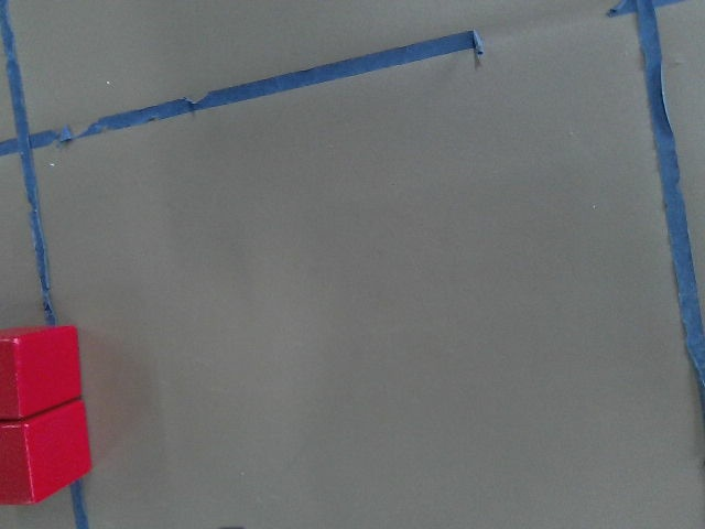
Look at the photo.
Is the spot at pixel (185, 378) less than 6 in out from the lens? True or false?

false

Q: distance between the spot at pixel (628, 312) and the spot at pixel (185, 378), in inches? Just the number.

10.7

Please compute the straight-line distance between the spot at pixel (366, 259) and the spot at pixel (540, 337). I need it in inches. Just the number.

4.3

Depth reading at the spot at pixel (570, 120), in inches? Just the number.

11.3

